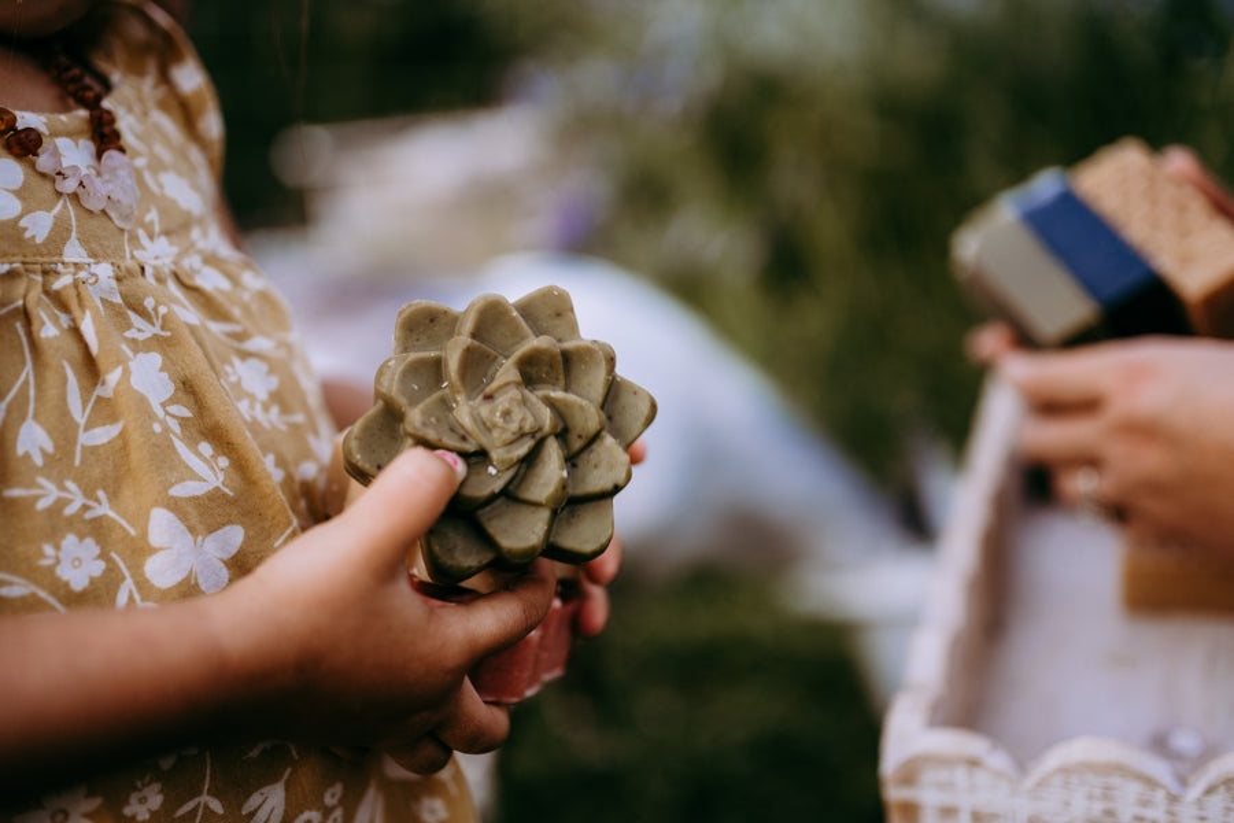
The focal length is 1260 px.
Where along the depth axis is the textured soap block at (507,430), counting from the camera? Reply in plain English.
The range from the camera to the textured soap block at (507,430) is 265 millimetres.
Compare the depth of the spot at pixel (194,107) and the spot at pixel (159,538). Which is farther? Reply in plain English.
Checking the spot at pixel (194,107) against the spot at pixel (159,538), the farther from the camera turns out to be the spot at pixel (194,107).
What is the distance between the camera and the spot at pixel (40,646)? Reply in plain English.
Along the camera's viewing axis, the spot at pixel (40,646) is 232 millimetres out.
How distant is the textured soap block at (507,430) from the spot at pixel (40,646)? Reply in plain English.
From the spot at pixel (40,646) to the textured soap block at (507,430) it is 98 millimetres.
